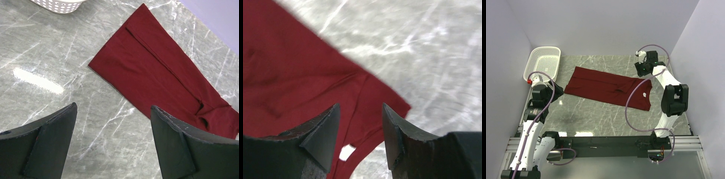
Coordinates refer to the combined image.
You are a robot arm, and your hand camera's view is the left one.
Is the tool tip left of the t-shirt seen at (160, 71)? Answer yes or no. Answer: yes
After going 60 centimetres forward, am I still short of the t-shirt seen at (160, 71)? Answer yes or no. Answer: no
